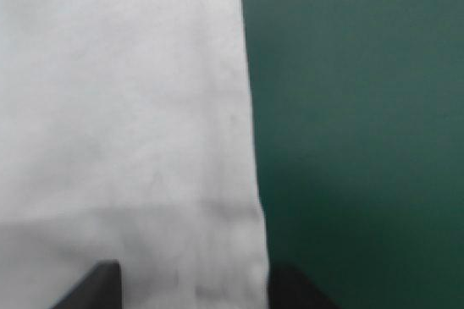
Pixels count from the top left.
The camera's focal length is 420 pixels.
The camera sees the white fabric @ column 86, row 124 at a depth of 11.1 centimeters.
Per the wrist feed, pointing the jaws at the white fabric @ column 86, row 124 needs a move up.
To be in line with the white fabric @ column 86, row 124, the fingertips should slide 2.9 centimeters to the left.
